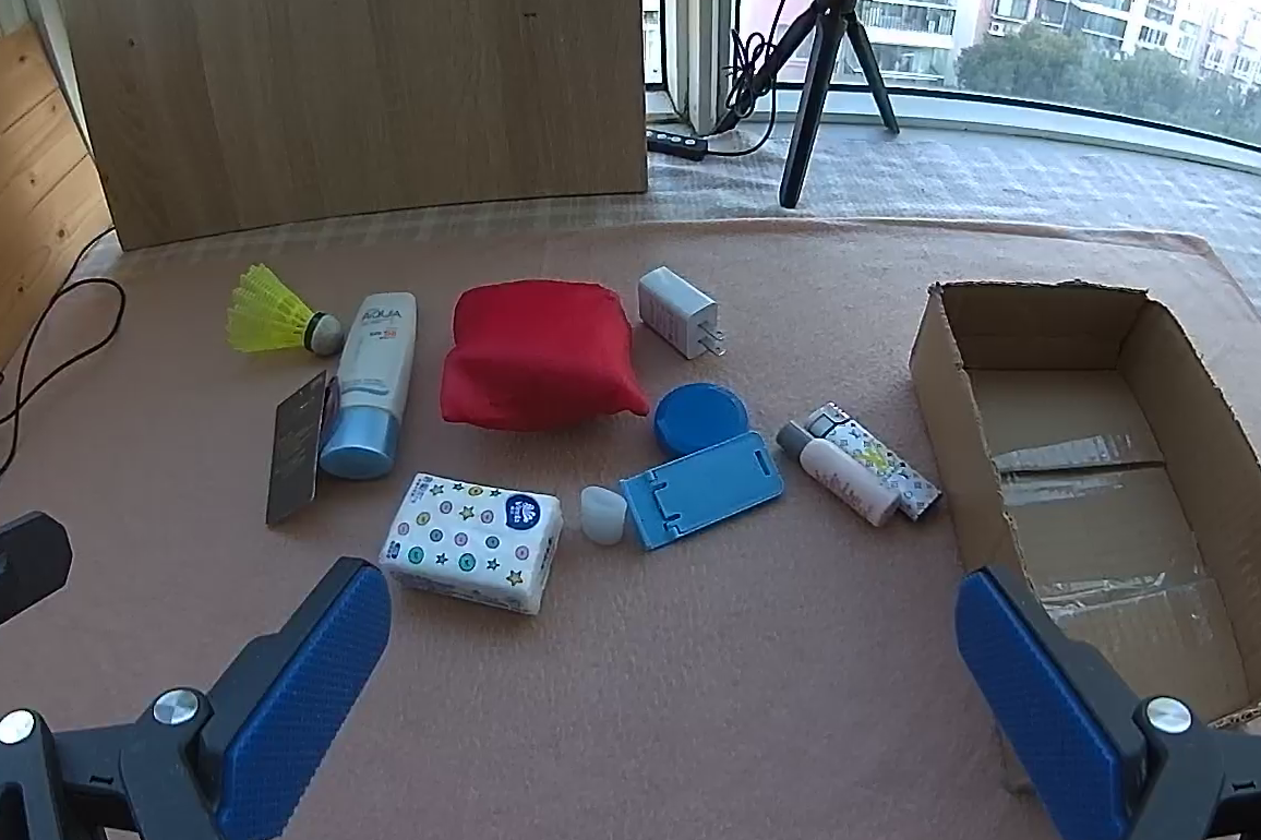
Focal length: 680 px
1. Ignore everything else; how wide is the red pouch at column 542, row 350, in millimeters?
Probably around 95 millimeters.
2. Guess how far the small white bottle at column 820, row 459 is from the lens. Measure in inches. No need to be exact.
13 inches.
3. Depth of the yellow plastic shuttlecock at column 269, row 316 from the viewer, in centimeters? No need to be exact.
It's roughly 38 centimeters from the lens.
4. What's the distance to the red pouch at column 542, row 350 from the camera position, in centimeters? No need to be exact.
The depth is 34 centimeters.
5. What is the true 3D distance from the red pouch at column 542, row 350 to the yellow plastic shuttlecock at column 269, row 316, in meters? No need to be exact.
About 0.20 meters.
